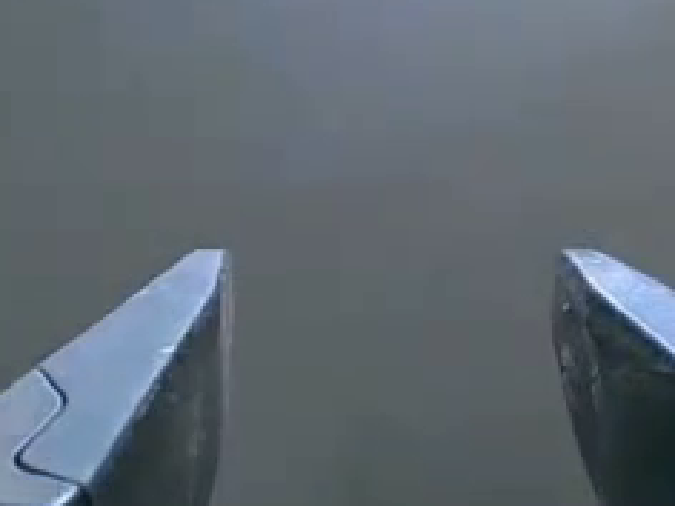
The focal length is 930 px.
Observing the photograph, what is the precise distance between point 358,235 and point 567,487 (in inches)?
3.04

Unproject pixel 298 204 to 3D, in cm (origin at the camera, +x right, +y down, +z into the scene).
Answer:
(-1.0, -1.3, 24.1)

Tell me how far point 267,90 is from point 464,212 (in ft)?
0.21

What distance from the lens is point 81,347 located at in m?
0.08

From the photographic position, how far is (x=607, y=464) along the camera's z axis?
94mm

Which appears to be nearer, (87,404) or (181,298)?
(87,404)

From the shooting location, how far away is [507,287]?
0.778 ft

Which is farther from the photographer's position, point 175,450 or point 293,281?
point 293,281

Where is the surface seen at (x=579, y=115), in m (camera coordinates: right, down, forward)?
(0.067, -0.038, 0.257)

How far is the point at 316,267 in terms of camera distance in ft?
0.77

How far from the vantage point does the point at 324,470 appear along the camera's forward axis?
219 mm

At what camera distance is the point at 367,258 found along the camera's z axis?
0.24 m

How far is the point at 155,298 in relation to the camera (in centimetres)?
9.3

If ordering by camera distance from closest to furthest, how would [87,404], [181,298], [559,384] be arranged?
1. [87,404]
2. [181,298]
3. [559,384]

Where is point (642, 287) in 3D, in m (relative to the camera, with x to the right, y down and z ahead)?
(0.031, 0.003, 0.095)

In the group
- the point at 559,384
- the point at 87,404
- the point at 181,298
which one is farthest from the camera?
the point at 559,384

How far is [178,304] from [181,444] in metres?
0.01

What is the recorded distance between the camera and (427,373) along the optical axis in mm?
228

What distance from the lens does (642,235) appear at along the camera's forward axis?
0.25 m

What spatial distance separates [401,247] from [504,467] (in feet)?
0.19

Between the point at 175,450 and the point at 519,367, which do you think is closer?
the point at 175,450

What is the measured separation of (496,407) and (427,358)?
0.064ft

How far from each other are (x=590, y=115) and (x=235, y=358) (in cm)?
11.7
